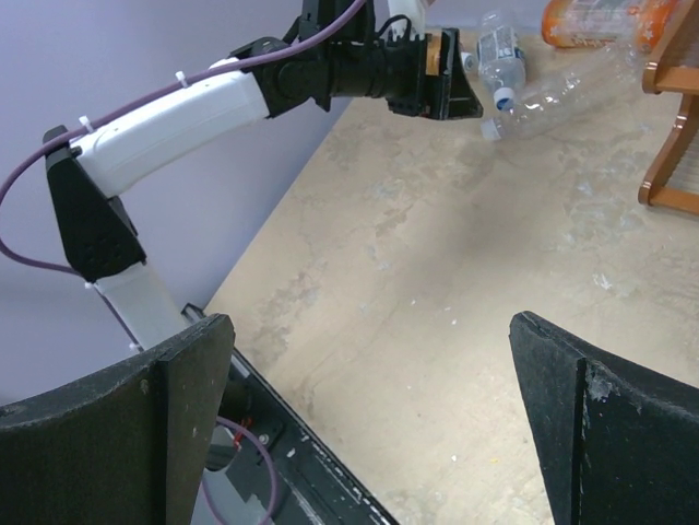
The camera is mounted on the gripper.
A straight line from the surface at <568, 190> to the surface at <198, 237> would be 65.5 centimetres long.
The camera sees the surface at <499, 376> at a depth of 53.6 centimetres.
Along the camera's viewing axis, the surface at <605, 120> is 60.3 centimetres out.
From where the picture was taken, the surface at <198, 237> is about 91.4 centimetres away.
